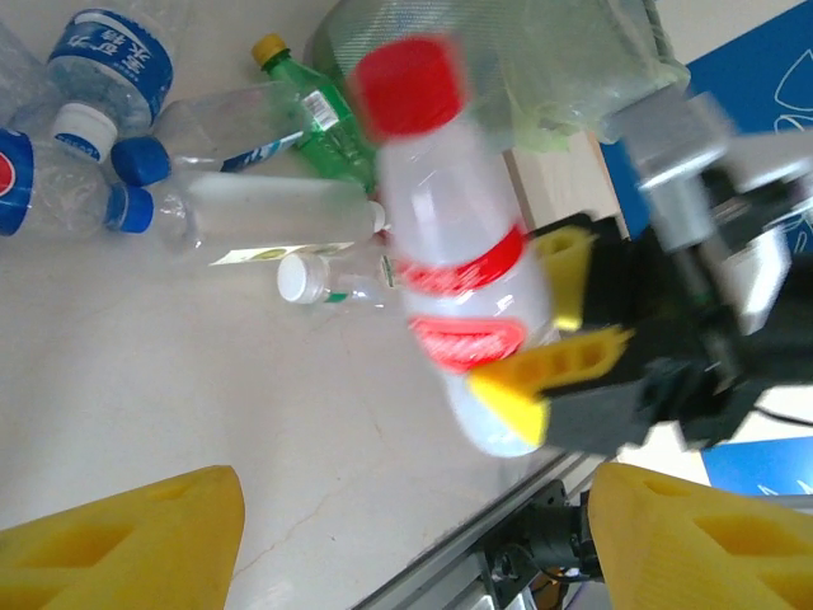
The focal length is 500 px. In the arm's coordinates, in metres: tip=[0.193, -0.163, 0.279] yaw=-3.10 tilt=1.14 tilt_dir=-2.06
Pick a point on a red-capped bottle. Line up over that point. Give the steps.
Red-capped bottle: at (447, 261)
Spot straight below the gripper: (41, 526)
Offset right in the picture ≈ 0.044 m
Offset up in the picture ≈ 0.079 m
Picture right, in the arm's axes = (cos(yaw), sin(yaw)) = (cos(-3.10), sin(-3.10)) = (-0.999, -0.042)
Picture up, in the arm's axes = (-sin(yaw), cos(yaw)) = (0.042, -0.999)
Move = offset right * picture right + offset up * picture up = 0.044 * (-0.999, -0.042) + 0.079 * (0.042, -0.999) = (-0.041, -0.081) m
Target = tip + move = (0.193, -0.163) + (-0.041, -0.081) = (0.152, -0.244) m
Distance to move = sqrt((-0.041)^2 + (-0.081)^2) = 0.091 m
Already lined up (within 0.02 m)? 0.091 >= 0.02, so no
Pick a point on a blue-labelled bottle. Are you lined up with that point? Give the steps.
Blue-labelled bottle: at (108, 51)
Spot straight below the gripper: (41, 526)
Offset right in the picture ≈ -0.050 m (as if seen from straight overhead; perspective puts the point's pixel right of the landing spot)
Offset up in the picture ≈ 0.255 m
Picture right, in the arm's axes = (cos(yaw), sin(yaw)) = (cos(-3.10), sin(-3.10)) = (-0.999, -0.042)
Picture up, in the arm's axes = (-sin(yaw), cos(yaw)) = (0.042, -0.999)
Move = offset right * picture right + offset up * picture up = -0.050 * (-0.999, -0.042) + 0.255 * (0.042, -0.999) = (0.061, -0.253) m
Target = tip + move = (0.193, -0.163) + (0.061, -0.253) = (0.254, -0.416) m
Distance to move = sqrt(0.061^2 + (-0.253)^2) = 0.260 m
Lined up (within 0.02 m)? 0.260 >= 0.02, so no
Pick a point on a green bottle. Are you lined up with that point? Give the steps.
Green bottle: at (318, 121)
Spot straight below the gripper: (41, 526)
Offset right in the picture ≈ 0.108 m
Offset up in the picture ≈ 0.325 m
Picture right, in the arm's axes = (cos(yaw), sin(yaw)) = (cos(-3.10), sin(-3.10)) = (-0.999, -0.042)
Picture up, in the arm's axes = (-sin(yaw), cos(yaw)) = (0.042, -0.999)
Move = offset right * picture right + offset up * picture up = 0.108 * (-0.999, -0.042) + 0.325 * (0.042, -0.999) = (-0.094, -0.329) m
Target = tip + move = (0.193, -0.163) + (-0.094, -0.329) = (0.099, -0.492) m
Distance to move = sqrt((-0.094)^2 + (-0.329)^2) = 0.342 m
Lined up (within 0.02 m)? 0.342 >= 0.02, so no
